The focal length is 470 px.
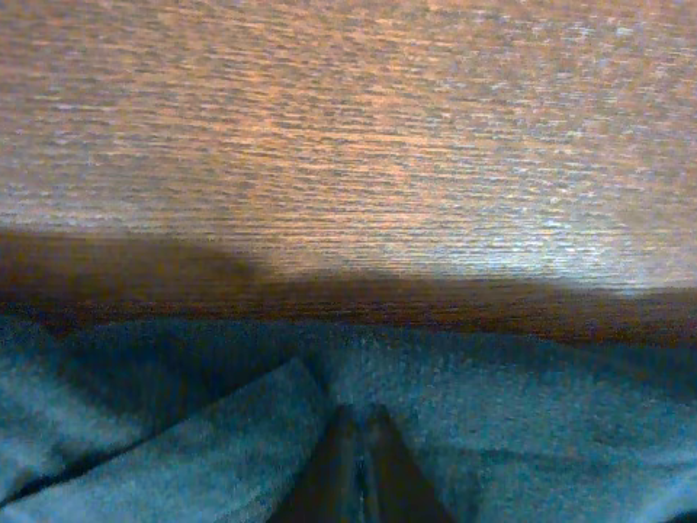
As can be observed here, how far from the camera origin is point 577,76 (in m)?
0.11

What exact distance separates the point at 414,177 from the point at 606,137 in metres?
0.05

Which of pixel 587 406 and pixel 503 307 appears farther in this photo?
pixel 503 307

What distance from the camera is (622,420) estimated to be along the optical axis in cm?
10.7

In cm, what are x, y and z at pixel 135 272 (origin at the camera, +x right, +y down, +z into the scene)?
(-5.2, 0.3, 11.7)

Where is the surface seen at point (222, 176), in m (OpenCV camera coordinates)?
(-0.029, -0.020, 0.112)

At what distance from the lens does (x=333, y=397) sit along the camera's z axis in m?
0.11

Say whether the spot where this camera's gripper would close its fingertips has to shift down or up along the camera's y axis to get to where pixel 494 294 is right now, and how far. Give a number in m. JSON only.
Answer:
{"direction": "up", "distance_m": 0.025}

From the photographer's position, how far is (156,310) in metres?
0.12

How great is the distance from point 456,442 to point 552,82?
0.09m

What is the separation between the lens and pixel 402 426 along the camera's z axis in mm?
107

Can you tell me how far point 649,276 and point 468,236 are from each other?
55 millimetres

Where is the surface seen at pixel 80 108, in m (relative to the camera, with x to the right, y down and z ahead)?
(-0.059, -0.034, 0.105)

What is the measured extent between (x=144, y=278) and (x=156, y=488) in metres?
0.05

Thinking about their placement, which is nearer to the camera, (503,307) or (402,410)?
(402,410)

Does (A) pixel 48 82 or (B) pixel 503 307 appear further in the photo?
(B) pixel 503 307

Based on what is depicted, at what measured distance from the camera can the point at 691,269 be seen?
0.422ft

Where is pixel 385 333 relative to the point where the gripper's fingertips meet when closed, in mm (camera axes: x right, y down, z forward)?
(6, -17, 16)

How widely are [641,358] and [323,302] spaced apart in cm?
8.4

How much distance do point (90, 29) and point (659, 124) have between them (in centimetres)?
13.5

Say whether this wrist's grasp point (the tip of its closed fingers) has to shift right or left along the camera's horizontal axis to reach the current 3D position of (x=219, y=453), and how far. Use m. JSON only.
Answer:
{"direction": "left", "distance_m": 0.029}

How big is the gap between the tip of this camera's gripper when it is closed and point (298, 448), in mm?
15

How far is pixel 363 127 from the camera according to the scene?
0.11m

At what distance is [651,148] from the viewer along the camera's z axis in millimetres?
118

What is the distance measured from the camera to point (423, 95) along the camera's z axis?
11.0 centimetres
